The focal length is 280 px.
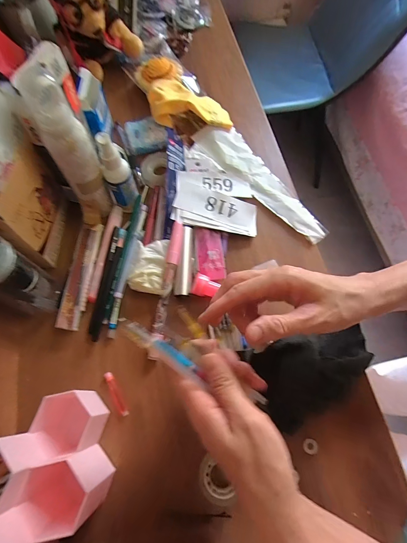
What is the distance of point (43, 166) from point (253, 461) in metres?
0.381

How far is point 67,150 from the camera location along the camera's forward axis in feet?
0.969

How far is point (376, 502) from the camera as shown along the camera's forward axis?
27.8 centimetres

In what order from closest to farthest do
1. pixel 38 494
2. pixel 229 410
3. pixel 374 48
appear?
pixel 229 410, pixel 38 494, pixel 374 48

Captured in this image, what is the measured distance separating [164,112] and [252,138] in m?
0.145

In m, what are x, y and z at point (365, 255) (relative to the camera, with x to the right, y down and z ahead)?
(0.707, -0.063, 1.289)

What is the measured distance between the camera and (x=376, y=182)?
1088mm

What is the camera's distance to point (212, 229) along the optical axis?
1.259 ft

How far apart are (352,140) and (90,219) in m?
1.194

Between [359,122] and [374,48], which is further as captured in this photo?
[359,122]

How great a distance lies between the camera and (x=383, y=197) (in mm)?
1045

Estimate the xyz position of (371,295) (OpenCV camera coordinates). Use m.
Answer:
(0.143, 0.021, 0.249)

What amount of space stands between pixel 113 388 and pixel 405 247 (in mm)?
1085

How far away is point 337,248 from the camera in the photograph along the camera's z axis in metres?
1.311

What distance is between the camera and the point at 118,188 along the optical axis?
1.215ft

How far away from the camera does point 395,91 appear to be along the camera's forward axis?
993 mm

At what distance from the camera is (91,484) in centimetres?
23.4

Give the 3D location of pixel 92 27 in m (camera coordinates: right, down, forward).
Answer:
(-0.174, -0.378, 0.457)

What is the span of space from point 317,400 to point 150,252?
0.825ft

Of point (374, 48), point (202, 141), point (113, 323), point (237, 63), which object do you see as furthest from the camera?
point (374, 48)

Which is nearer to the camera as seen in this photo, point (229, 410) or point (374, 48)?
point (229, 410)

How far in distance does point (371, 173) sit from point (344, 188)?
39.7cm

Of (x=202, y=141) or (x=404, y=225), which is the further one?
(x=404, y=225)
